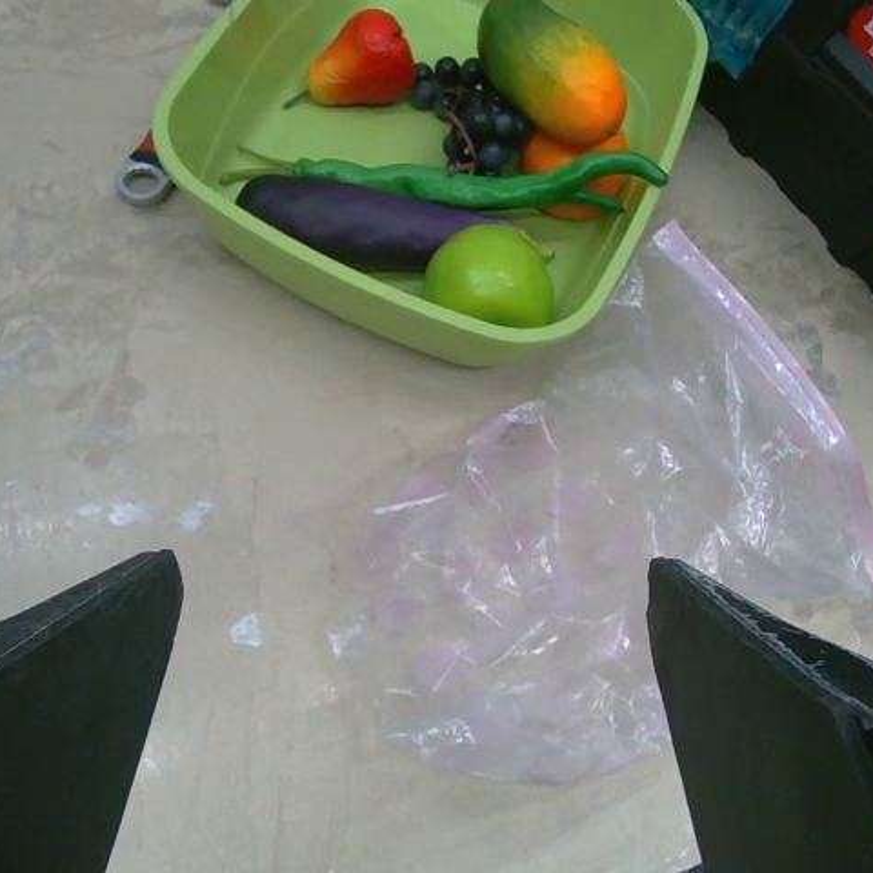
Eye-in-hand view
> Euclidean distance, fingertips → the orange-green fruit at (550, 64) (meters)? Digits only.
0.416
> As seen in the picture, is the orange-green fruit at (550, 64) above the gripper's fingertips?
yes
